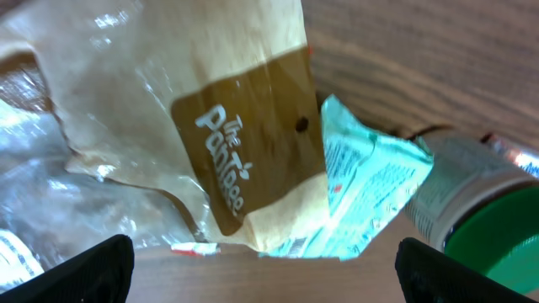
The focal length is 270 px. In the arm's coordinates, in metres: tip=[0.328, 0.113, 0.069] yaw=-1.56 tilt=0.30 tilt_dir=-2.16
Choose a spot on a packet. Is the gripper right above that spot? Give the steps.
Packet: pixel (379, 167)
Where the gripper would land: (247, 185)
Error right in the picture ≈ 0.072 m
Error up in the picture ≈ -0.008 m, ignoring height (the point only appears above the landing spot because of the viewpoint)
Picture right, in the arm's axes = (cos(yaw), sin(yaw)) = (cos(-1.56), sin(-1.56)) = (0.011, -1.000)
Picture up, in the arm's axes = (-sin(yaw), cos(yaw)) = (1.000, 0.011)
Move = error right · picture right + error up · picture up = 0.072 · (0.011, -1.000) + (-0.008) · (1.000, 0.011) = (-0.007, -0.072) m
Goal = tip + move = (0.328, 0.113) + (-0.007, -0.072) = (0.321, 0.041) m
Distance to move = √((-0.007)² + (-0.072)²) = 0.072 m
Lined up (within 0.02 m)? 0.072 ≥ 0.02, so no
